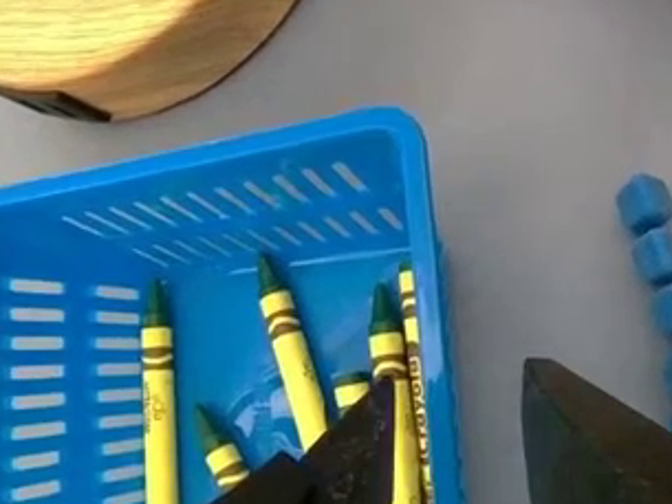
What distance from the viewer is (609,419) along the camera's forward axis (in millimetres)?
80

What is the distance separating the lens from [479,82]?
18.4 cm

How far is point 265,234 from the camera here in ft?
0.59

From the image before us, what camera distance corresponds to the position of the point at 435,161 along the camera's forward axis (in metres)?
0.19

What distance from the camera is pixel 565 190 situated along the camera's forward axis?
0.17m

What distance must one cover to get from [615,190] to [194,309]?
11.8 centimetres

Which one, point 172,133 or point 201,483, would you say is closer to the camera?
point 201,483

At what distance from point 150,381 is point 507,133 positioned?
117 mm

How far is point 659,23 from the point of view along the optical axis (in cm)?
16.8

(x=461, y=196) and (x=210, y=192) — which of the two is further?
(x=461, y=196)

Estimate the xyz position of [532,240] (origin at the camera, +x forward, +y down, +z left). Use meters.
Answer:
(0.173, -0.003, -0.048)

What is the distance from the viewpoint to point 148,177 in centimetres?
15.0

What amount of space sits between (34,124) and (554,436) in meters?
0.21

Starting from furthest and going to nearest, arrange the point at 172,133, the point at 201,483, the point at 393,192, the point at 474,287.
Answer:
the point at 172,133 → the point at 201,483 → the point at 474,287 → the point at 393,192

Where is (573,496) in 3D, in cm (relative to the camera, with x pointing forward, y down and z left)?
(7.9, 2.8, -2.7)

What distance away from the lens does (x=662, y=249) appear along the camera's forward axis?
146mm

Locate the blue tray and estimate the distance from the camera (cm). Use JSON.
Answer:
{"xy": [60, 218], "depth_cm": 17.0}

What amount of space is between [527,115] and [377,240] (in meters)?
0.05
